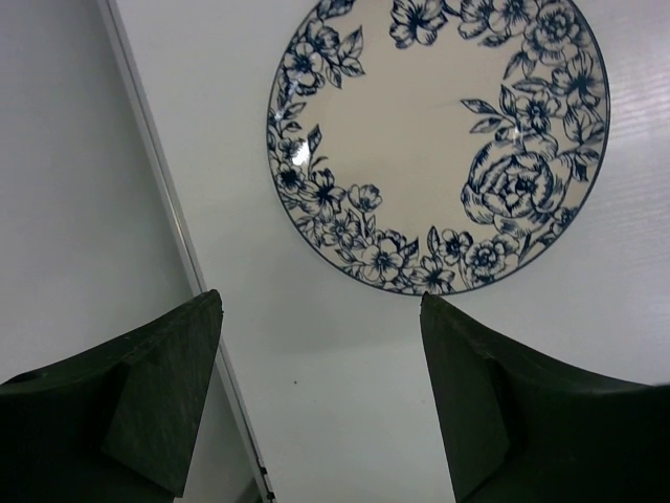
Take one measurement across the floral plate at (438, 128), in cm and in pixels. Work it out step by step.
Physical size ≈ 21.3 cm
Edges: (268, 147), (604, 147)
Apparent size = 604 − 268 = 336 px
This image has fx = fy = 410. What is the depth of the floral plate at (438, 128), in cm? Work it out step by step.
Distance from the camera = focal length × physical size ÷ apparent size = 410 × 21.3 ÷ 336 = 26.0 cm
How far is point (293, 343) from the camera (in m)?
0.353
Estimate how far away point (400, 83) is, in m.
0.279
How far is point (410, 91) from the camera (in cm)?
27.8
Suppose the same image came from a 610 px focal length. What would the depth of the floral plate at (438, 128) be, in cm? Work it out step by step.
Distance from the camera = focal length × physical size ÷ apparent size = 610 × 21.3 ÷ 336 = 38.7 cm
